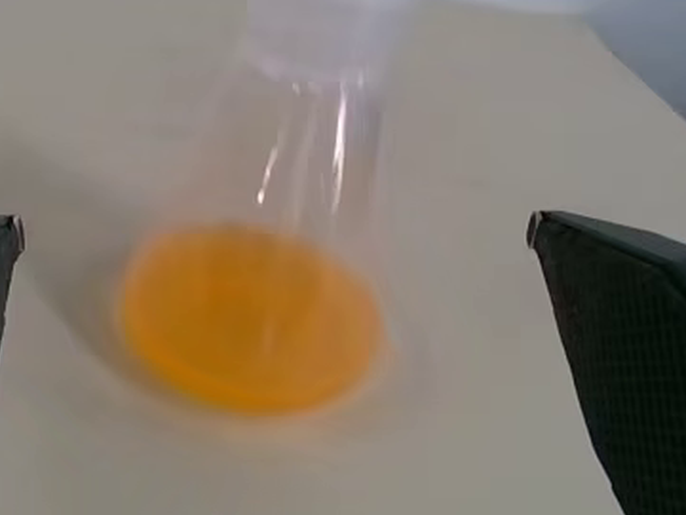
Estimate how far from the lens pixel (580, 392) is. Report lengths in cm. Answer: 9.7 centimeters
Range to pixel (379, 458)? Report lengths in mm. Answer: 246 millimeters
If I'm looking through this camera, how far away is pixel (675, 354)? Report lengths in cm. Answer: 7.7 centimeters
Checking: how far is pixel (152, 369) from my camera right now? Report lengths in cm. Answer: 25.0 centimeters
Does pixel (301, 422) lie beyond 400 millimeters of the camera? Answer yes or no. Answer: No
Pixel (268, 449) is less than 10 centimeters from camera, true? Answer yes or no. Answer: No
